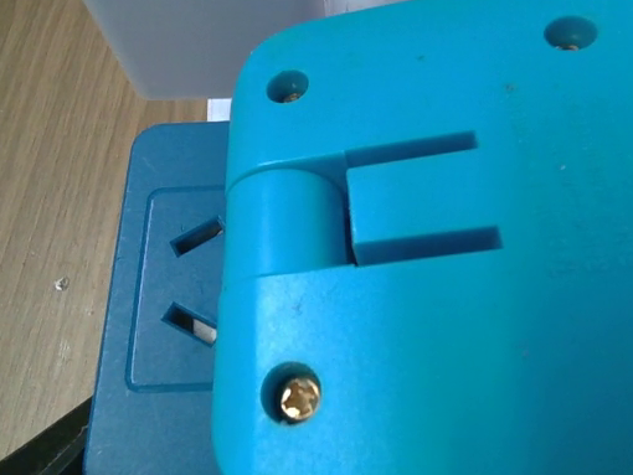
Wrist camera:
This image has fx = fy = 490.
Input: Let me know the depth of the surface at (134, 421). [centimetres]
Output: Roughly 6.1 centimetres.
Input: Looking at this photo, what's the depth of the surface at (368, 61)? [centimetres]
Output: Roughly 6.2 centimetres.
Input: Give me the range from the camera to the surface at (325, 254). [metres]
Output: 0.054 metres or so.
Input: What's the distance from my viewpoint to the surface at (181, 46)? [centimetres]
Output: Roughly 10.0 centimetres from the viewpoint.
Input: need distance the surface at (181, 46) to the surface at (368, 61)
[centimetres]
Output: It's about 5.4 centimetres.
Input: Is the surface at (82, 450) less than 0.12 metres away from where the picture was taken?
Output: Yes
